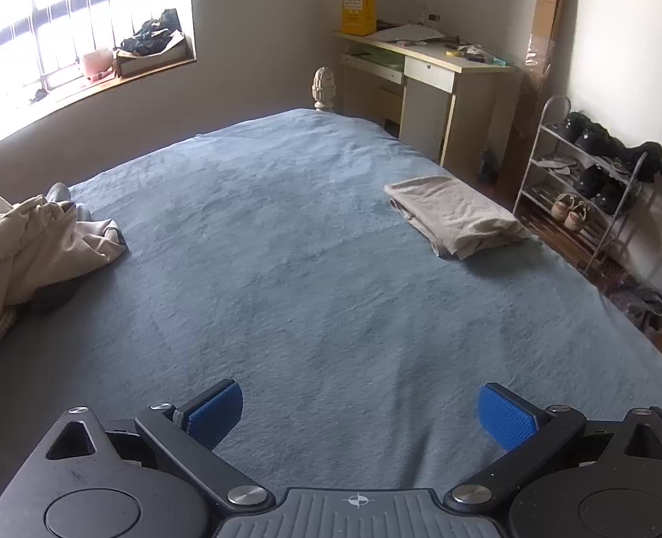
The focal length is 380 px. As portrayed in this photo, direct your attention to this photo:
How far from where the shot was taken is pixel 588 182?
1142 mm

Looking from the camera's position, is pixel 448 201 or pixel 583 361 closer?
pixel 583 361

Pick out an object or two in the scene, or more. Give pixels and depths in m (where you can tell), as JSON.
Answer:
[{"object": "folded beige garment", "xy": [454, 215], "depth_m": 0.732}, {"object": "yellow box", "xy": [358, 8], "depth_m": 1.394}, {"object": "blue bedspread", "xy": [307, 246], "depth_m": 0.728}, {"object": "crumpled beige clothes", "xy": [19, 251]}, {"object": "pale table", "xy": [435, 89], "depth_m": 1.376}, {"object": "shoe rack", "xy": [586, 176], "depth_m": 1.150}]

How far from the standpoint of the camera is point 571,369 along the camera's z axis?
1.668 ft

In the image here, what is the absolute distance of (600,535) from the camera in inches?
1.53

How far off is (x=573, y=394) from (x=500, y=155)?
1423 millimetres

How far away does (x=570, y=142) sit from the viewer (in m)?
1.128

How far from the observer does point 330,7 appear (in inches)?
58.36

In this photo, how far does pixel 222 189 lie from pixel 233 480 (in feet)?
2.881

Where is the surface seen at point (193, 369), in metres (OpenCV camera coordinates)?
(-0.210, 0.147, 0.540)

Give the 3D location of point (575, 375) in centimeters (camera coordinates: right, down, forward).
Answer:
(38.4, 16.2, 49.9)

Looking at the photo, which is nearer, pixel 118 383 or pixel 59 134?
pixel 118 383

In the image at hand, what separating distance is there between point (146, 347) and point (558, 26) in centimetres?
168.7

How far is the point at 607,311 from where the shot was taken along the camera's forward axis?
0.605 m

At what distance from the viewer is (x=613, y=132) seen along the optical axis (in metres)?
1.106

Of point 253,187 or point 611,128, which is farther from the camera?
point 611,128

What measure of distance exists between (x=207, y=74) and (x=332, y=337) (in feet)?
4.759

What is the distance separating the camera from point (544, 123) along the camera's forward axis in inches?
49.10
